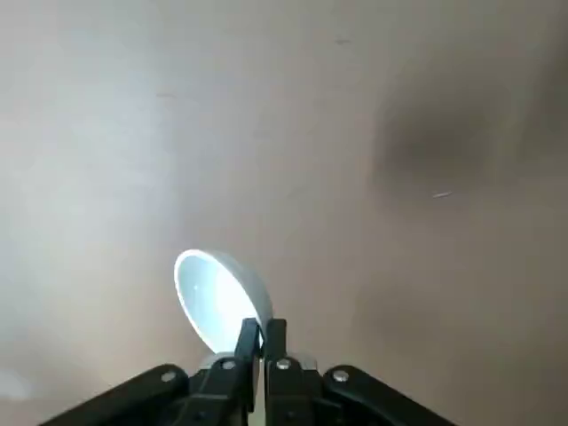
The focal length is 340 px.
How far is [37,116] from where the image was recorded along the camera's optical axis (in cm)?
31.3

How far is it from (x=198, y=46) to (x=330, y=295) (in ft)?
0.800

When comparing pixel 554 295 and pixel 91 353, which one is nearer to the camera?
pixel 554 295

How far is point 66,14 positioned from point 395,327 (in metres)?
0.388

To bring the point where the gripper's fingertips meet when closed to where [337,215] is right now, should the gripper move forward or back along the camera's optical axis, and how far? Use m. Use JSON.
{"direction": "forward", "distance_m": 0.134}

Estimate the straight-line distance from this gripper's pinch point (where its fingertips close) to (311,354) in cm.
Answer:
24.7

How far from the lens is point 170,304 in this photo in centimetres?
39.3

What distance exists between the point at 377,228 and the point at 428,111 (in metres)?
0.100

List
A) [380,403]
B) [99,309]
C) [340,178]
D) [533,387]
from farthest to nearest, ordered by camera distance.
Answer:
[99,309], [533,387], [340,178], [380,403]

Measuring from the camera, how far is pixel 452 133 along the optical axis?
240 mm

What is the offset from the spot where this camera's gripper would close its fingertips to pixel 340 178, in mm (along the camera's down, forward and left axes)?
(-83, 119, -53)

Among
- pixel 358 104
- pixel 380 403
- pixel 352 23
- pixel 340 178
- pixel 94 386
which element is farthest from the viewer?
pixel 94 386

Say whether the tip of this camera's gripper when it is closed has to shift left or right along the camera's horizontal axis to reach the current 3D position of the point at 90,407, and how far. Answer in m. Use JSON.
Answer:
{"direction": "left", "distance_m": 0.042}

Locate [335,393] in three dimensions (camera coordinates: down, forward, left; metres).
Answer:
(0.051, 0.098, -0.015)

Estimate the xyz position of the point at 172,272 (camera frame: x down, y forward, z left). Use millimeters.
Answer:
(63, 369, 121)

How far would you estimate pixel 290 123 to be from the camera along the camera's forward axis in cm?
26.3

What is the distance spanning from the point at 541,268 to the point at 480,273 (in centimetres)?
4.4

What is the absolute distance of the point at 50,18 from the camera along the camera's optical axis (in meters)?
0.267

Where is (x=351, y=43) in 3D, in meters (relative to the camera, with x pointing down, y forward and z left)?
(-0.114, 0.228, -0.044)

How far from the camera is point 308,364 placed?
4.32 inches

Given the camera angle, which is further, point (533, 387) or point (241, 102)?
point (533, 387)

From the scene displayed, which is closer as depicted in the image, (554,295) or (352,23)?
(352,23)

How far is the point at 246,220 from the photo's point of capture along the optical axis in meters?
0.314

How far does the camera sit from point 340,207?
0.939 feet

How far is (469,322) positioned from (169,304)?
1.024 feet

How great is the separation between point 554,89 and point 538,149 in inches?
1.53

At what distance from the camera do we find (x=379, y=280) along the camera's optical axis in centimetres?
31.1
